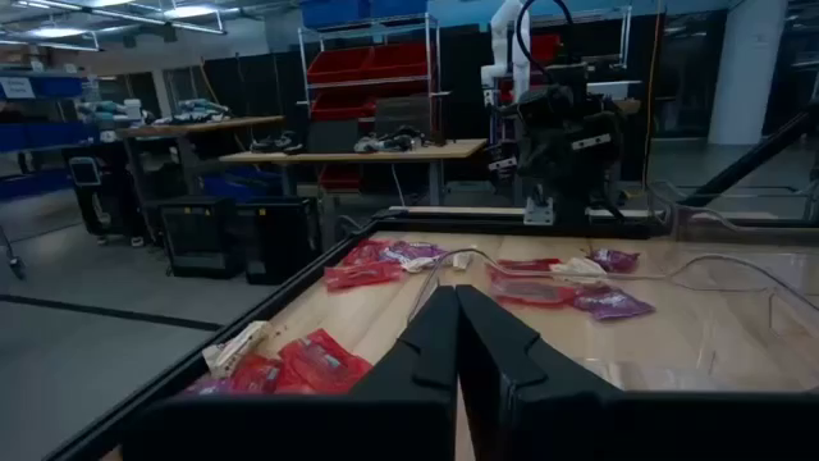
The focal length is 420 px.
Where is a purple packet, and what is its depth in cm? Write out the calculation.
Location: (607, 301)
Edges: (573, 303), (645, 303)
Size in pixels = 645 - 573 = 72 px
True size ~ 8.1 cm
Distance from the camera = focal length * true size / size in pixels = 420 * 8.1 / 72 = 47.2 cm
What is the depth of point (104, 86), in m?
4.263
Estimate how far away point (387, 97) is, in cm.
350.2
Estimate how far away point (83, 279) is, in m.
2.877
